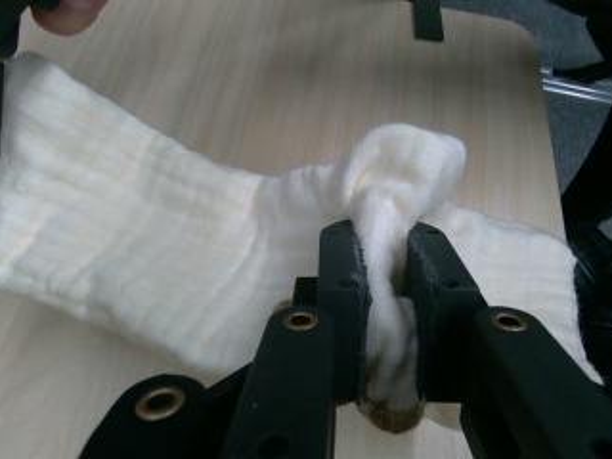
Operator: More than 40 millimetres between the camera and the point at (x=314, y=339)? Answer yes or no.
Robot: Yes.
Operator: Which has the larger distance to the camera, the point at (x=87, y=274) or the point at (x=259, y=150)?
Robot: The point at (x=259, y=150).
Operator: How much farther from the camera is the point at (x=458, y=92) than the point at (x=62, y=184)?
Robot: 134 millimetres.
